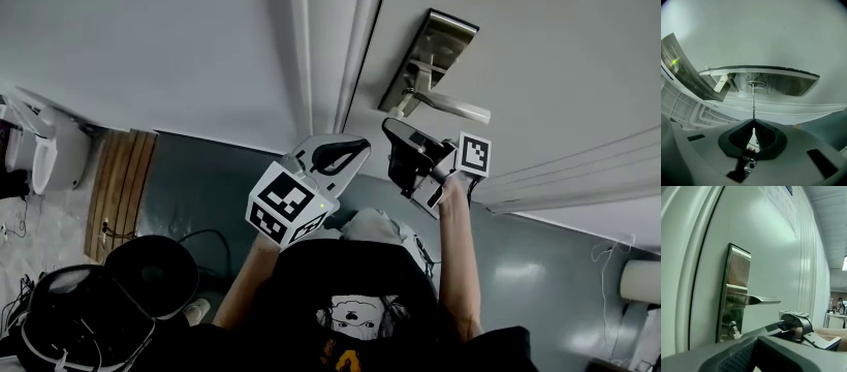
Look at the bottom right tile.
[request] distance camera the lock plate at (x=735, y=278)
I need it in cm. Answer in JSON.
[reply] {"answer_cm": 23.8}
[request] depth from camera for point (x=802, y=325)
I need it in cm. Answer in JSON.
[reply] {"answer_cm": 16.8}
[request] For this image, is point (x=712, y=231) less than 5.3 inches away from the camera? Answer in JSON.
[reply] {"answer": false}
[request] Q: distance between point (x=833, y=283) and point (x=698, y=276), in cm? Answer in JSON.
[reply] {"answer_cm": 465.7}
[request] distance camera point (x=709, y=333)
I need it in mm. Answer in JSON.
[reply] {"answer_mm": 192}
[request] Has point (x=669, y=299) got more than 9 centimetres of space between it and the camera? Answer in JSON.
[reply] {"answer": true}
